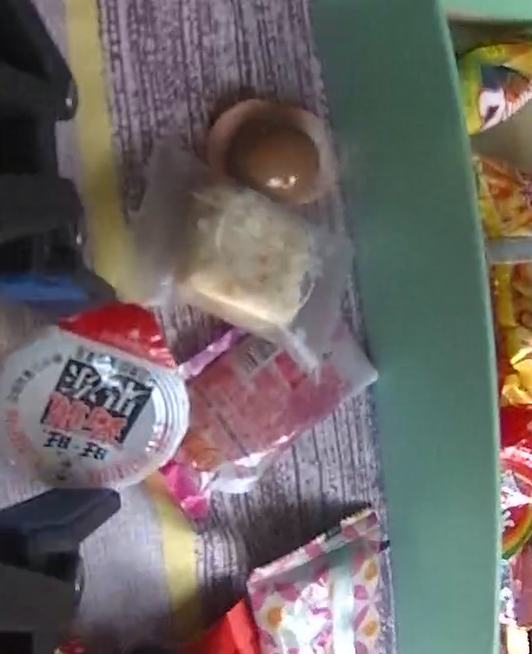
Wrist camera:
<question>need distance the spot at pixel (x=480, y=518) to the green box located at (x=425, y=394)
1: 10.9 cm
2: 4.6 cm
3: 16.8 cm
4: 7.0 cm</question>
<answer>2</answer>
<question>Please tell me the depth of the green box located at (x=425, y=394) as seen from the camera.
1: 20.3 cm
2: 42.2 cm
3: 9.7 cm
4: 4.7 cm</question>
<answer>1</answer>
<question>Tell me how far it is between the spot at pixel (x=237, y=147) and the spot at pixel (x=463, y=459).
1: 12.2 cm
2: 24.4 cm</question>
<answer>1</answer>
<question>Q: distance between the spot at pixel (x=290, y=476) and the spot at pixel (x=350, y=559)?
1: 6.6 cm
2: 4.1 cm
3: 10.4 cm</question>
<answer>2</answer>
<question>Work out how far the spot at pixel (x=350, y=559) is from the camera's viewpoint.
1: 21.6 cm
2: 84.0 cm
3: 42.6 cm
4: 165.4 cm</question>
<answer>1</answer>
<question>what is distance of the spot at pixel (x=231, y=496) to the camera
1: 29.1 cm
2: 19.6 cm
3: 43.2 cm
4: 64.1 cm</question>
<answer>2</answer>
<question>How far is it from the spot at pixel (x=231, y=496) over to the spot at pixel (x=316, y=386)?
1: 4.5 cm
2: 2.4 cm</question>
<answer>1</answer>
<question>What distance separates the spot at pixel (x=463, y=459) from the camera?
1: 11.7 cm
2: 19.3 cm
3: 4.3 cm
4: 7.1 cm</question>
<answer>2</answer>
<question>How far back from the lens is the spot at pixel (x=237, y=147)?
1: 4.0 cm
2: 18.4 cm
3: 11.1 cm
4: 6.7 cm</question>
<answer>2</answer>
